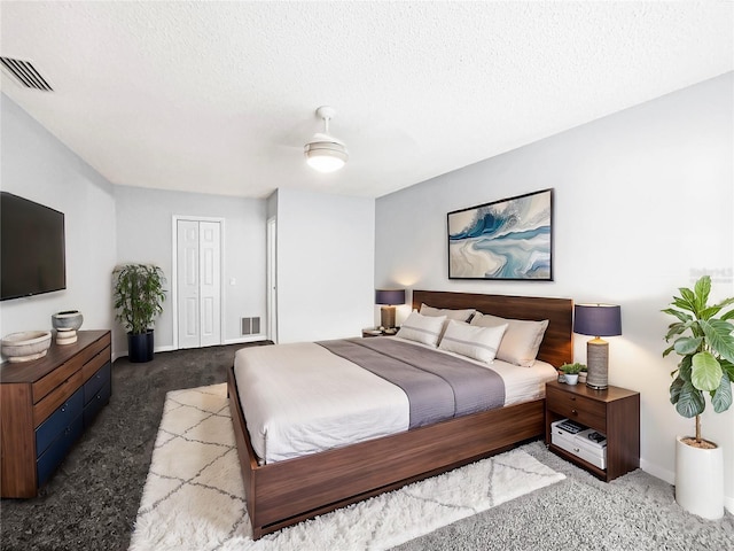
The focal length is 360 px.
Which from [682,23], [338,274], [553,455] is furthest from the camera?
[338,274]

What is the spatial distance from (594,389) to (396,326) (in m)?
2.93

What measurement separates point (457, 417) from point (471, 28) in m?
2.24

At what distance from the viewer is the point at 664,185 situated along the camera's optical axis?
7.93ft

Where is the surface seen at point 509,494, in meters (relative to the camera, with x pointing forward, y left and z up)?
(2.19, -0.86, -1.31)

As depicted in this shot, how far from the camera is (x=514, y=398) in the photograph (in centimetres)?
269

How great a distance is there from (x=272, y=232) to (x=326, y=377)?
3837mm

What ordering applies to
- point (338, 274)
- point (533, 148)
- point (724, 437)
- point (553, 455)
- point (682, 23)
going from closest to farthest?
point (682, 23) → point (724, 437) → point (553, 455) → point (533, 148) → point (338, 274)

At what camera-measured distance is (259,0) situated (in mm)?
1575

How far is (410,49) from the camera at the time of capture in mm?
1923

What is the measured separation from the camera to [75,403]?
2.65 m

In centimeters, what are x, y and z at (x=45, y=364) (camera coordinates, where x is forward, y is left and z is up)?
(236, 209, -58)

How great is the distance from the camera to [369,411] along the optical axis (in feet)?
6.97

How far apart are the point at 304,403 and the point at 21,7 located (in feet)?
7.56

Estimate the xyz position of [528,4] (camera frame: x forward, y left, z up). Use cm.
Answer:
(159, -70, 119)

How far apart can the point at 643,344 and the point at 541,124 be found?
70.9 inches

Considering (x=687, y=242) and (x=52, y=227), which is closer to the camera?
(x=687, y=242)

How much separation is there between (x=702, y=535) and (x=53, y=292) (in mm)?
4746

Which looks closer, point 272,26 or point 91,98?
point 272,26

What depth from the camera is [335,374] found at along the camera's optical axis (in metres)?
2.61

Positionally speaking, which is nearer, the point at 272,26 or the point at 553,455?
the point at 272,26

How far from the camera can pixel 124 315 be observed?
201 inches

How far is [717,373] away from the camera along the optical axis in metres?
1.86
